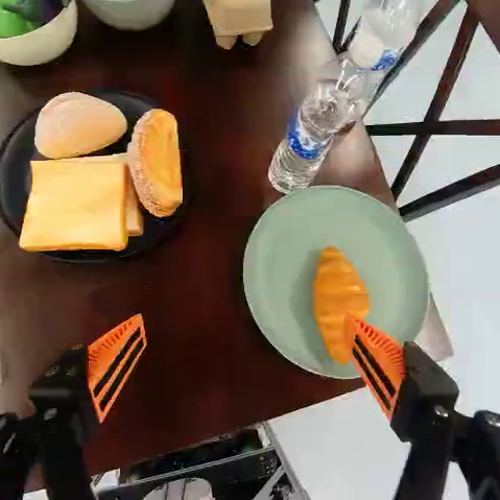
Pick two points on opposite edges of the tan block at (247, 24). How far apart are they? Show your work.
Actual span ~ 9.9 cm
Edges: (210, 24), (272, 24)
Apparent span = 272 - 210 = 62 px
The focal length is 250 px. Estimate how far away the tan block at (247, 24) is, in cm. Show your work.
Depth = focal length * actual span / apparent span = 250 * 9.9 / 62 = 39.9 cm
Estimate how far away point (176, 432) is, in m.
0.284
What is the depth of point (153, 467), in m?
0.792
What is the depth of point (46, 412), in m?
0.099
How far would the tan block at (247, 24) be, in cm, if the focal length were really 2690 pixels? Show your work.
Depth = focal length * actual span / apparent span = 2690 * 9.9 / 62 = 429.5 cm
